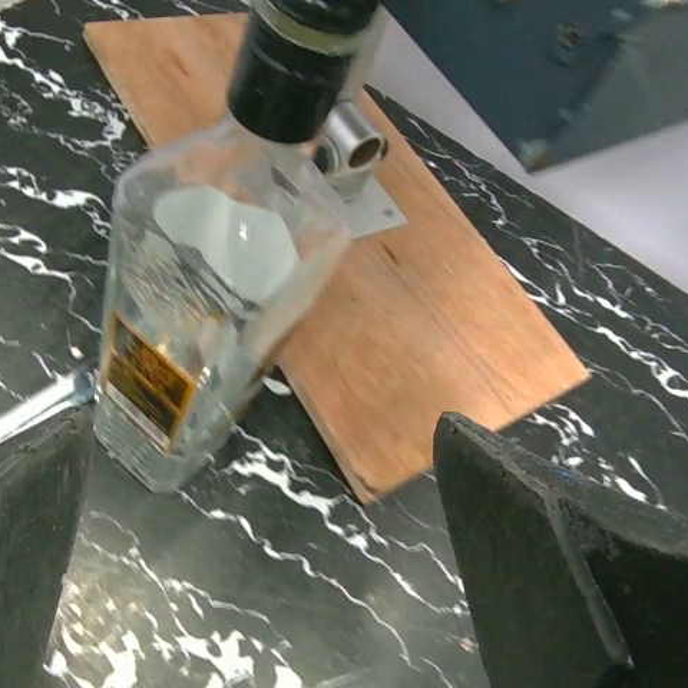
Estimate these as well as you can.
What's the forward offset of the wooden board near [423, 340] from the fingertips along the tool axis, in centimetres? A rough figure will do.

20 centimetres

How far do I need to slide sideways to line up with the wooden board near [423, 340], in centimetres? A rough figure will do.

right 11 centimetres

